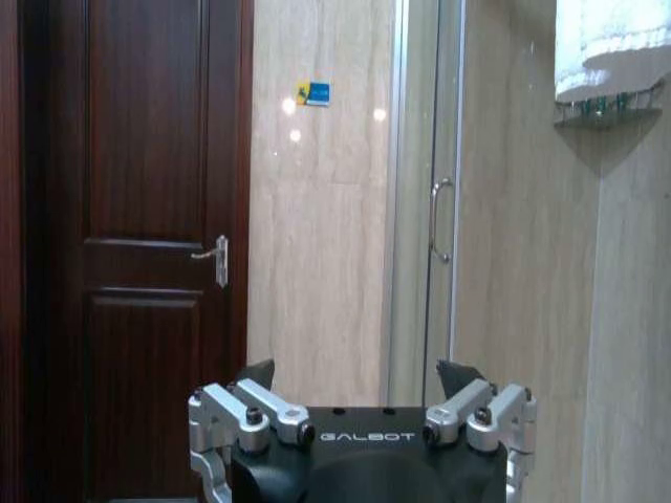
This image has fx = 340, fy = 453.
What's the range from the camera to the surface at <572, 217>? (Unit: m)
1.38 metres

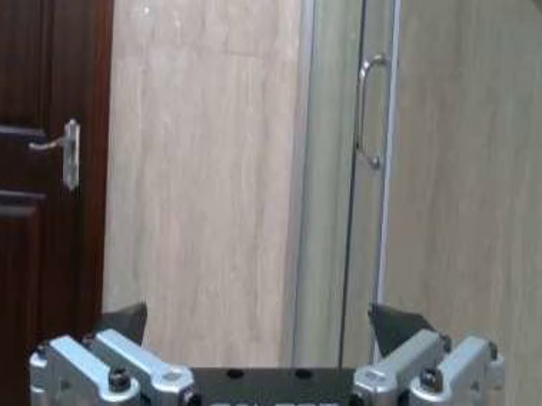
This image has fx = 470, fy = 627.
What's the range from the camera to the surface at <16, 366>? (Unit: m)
1.32 metres

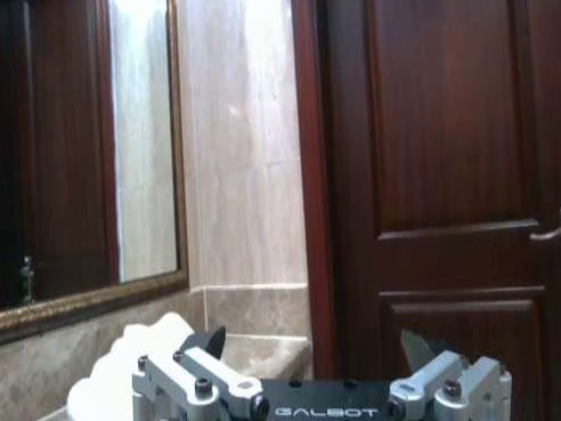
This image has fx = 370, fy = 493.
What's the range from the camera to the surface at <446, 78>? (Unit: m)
1.06 metres

